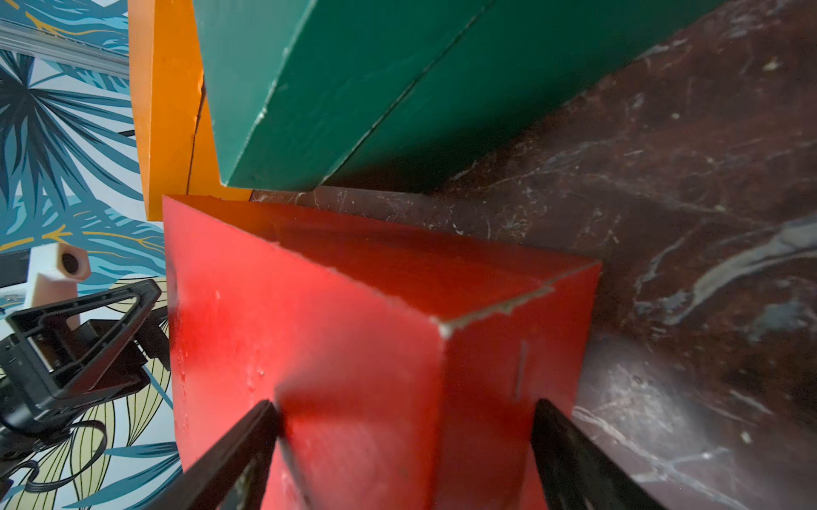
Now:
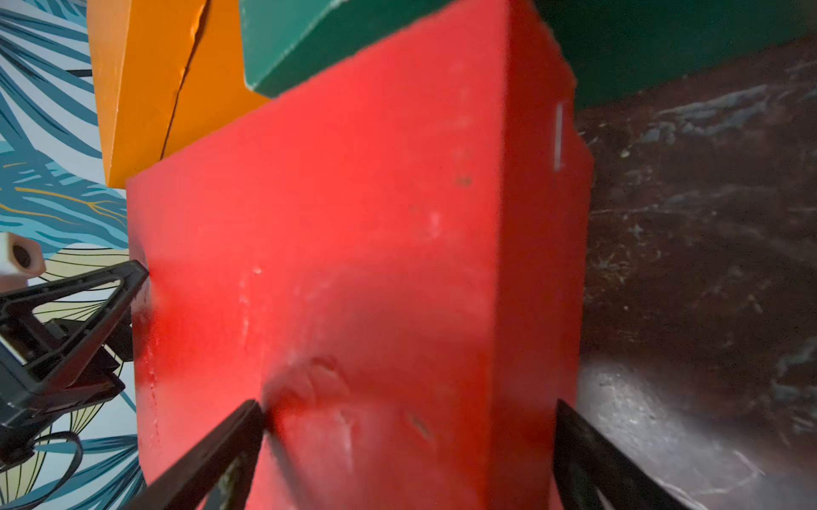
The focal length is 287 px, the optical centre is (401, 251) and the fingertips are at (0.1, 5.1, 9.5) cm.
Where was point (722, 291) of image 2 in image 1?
[590, 231]
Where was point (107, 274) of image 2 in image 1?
[127, 292]
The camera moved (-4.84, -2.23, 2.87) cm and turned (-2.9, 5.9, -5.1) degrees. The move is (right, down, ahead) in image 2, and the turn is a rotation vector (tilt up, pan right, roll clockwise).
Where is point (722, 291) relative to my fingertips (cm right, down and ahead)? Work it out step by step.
Same point in image 1: (590, 231)
Lens distortion: small
With the camera's turn undone = (590, 231) rotated by (2.9, -5.9, 5.1) degrees = (552, 233)
Disparity in x = 552 - 722 = -170 px
Pixels from centre = 552 - 401 = 151 px
Depth = (focal length * move right - pixels from centre * move ahead) / disparity = (287 * (-4.84) - 151 * 2.87) / (-170) = (-1389.08 - 433.37) / (-170) = -1822.45 / (-170) = 10.7 cm
Right of the camera = (x - centre x) * depth / focal length = (722 - 401) * 10.7 / 287 = 12.0 cm
Down from the camera = (y - centre y) * depth / focal length = (291 - 251) * 10.7 / 287 = 1.5 cm
Offset = (right, down, depth) - fingertips = (12.0, 1.5, 10.7) - (0.1, 5.1, 9.5) = (11.9, -3.6, 1.2) cm
Between the fingers? no
